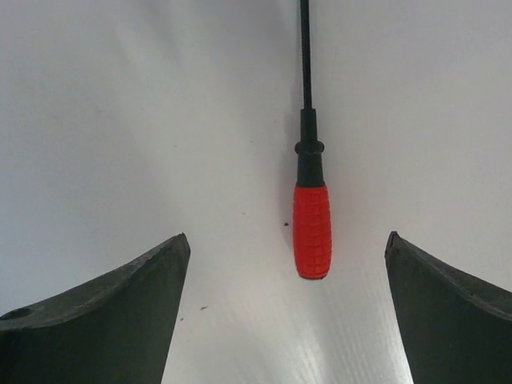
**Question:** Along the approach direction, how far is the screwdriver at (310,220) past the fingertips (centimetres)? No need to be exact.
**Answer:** ~4 cm

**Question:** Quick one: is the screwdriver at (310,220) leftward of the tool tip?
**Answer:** no

